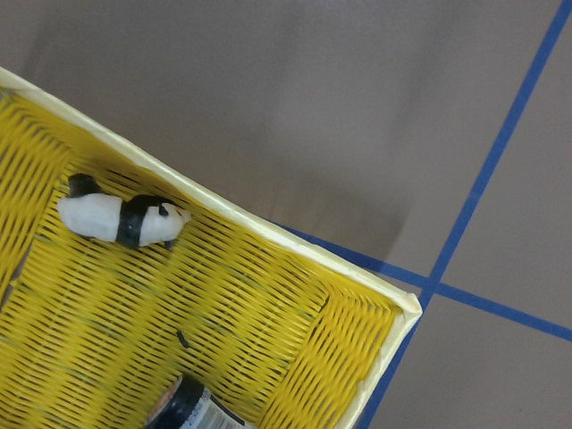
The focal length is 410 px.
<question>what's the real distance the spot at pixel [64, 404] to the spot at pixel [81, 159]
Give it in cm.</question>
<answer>18.9 centimeters</answer>
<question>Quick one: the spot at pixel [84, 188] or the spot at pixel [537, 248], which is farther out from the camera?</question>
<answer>the spot at pixel [537, 248]</answer>
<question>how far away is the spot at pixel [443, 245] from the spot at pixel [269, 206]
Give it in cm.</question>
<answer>14.0 centimeters</answer>
